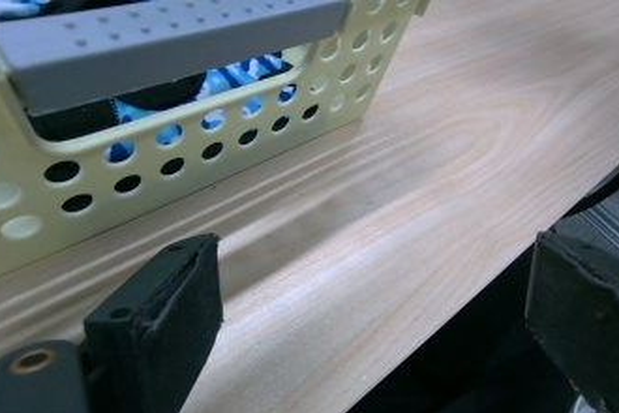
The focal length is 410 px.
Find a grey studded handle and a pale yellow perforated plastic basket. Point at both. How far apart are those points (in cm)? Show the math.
Grey studded handle: at (85, 57), depth ≈ 7.2 cm
Pale yellow perforated plastic basket: at (19, 214), depth ≈ 10.7 cm
Offset across the image ≈ 4.8 cm
Depth offset = 10.7 − 7.2 = 3.5 cm
Straight-line distance = √(offset across the image² + depth offset²) = √(4.8² + 3.5²) = 5.9 cm
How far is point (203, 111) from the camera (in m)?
0.12
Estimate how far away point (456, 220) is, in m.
0.19
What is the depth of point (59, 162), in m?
0.11
